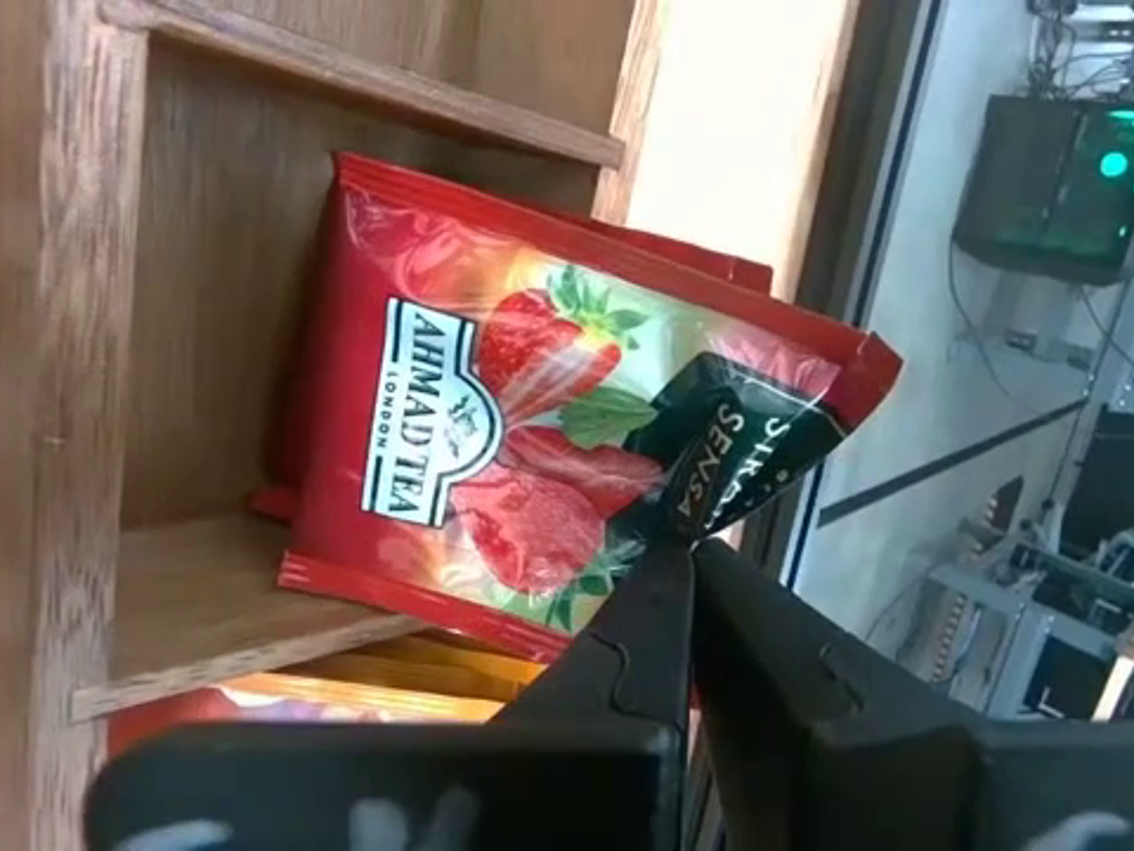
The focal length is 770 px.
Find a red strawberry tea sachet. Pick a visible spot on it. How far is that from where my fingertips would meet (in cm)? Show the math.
Where the fingertips would meet: pixel (689, 560), depth ≈ 10.9 cm
Red strawberry tea sachet: pixel (447, 473), depth ≈ 10.7 cm
Ahead = object depth − fingertip depth = 10.7 − 10.9 = -0.2 cm
Right of the fingertips ≈ -3.4 cm
Down from the fingertips ≈ -1.2 cm
Total distance = √(ahead² + right² + down²) = √((-0.2)² + (-3.4)² + (-1.2)²) = 3.6 cm
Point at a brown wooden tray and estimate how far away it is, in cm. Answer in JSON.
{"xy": [69, 355], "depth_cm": 7.9}
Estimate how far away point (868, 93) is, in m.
0.238
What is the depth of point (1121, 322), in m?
2.341
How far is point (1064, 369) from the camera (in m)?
2.913
